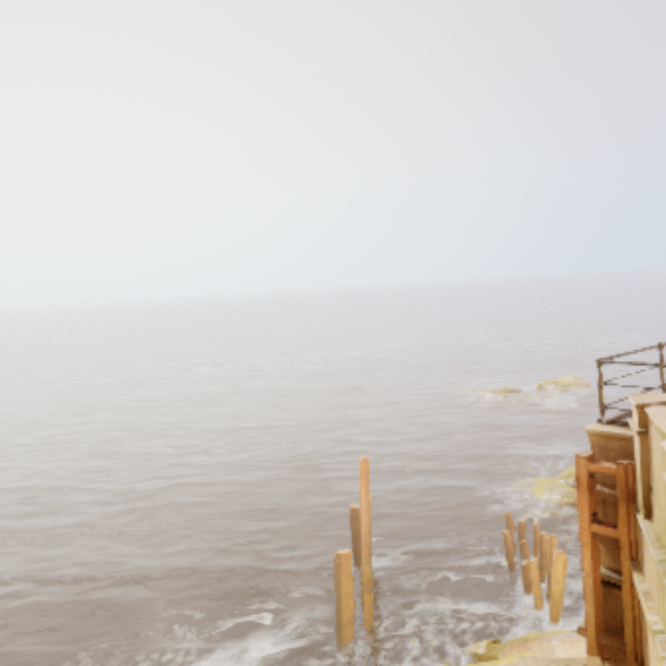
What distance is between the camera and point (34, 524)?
1425 inches

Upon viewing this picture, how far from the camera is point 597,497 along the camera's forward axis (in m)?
9.05

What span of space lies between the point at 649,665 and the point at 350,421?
146 feet

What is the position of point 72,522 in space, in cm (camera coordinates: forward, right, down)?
(3580, -1267, 949)

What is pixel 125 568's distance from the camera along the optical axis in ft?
95.5

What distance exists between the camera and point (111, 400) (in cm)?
7554

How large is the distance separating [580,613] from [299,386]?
54.4 metres

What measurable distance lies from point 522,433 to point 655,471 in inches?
1467

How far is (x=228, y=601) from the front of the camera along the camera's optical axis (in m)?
24.8

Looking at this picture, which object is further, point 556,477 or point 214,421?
point 214,421

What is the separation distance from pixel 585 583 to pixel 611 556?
564mm

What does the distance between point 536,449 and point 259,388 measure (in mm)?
41045

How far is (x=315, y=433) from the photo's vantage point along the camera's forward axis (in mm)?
49670

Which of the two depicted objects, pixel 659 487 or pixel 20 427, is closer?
pixel 659 487

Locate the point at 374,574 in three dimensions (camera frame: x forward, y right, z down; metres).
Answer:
(25.22, 1.86, 9.29)

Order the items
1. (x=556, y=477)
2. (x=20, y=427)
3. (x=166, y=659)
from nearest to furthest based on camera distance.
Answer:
(x=166, y=659) < (x=556, y=477) < (x=20, y=427)

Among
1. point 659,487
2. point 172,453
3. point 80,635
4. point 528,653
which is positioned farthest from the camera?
point 172,453

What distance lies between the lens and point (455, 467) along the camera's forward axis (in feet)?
122

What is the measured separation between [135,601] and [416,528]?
1144 centimetres

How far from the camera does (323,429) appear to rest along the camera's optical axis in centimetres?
5070

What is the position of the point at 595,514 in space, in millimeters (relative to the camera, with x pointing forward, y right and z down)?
(9054, 3960, 2719)

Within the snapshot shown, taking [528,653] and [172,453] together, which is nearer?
[528,653]

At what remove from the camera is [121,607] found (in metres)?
25.6
